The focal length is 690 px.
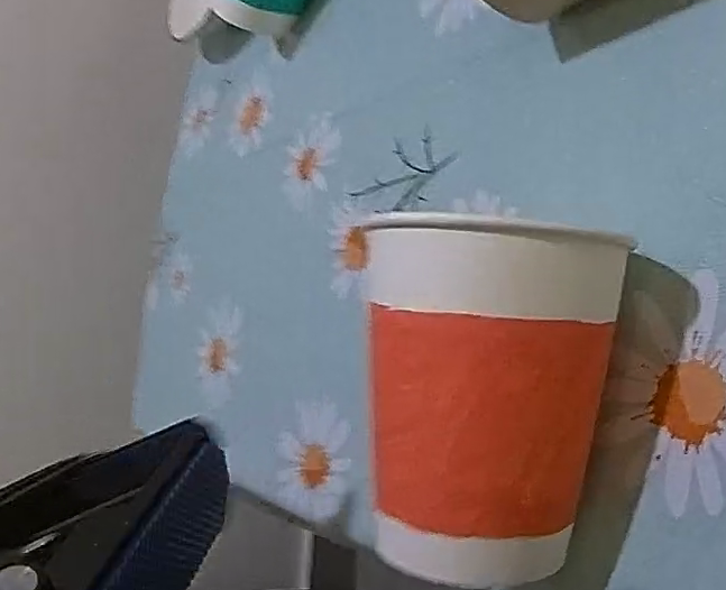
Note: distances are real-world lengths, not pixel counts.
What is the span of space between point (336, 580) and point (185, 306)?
597 mm

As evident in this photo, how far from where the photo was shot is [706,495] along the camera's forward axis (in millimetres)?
157

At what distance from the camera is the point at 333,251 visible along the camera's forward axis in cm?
32.6

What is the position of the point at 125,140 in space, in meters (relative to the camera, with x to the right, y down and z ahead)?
(-0.301, -0.185, 0.808)

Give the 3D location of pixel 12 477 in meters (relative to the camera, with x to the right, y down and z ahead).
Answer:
(-0.424, 0.216, 0.727)

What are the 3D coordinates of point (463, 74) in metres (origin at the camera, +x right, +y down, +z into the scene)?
(0.040, -0.090, 0.269)

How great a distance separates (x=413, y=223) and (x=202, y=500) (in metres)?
0.083

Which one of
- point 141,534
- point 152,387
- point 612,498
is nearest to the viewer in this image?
point 141,534

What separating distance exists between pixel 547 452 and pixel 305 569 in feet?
2.838

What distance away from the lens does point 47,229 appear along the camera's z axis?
29.76 inches

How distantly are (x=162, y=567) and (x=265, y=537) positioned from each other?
0.877 m

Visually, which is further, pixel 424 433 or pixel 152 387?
pixel 152 387

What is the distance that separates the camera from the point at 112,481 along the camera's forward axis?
237mm

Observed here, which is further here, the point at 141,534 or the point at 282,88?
the point at 282,88

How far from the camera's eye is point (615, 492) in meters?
0.181

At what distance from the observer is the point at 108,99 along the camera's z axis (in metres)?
0.794

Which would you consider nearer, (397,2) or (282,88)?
(397,2)

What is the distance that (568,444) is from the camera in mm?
166

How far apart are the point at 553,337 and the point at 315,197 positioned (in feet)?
0.703

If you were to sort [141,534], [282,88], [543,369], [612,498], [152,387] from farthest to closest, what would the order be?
[152,387] → [282,88] → [612,498] → [543,369] → [141,534]

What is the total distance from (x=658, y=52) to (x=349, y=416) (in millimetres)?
190

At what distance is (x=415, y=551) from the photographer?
0.571ft

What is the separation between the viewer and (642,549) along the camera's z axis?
6.67 inches
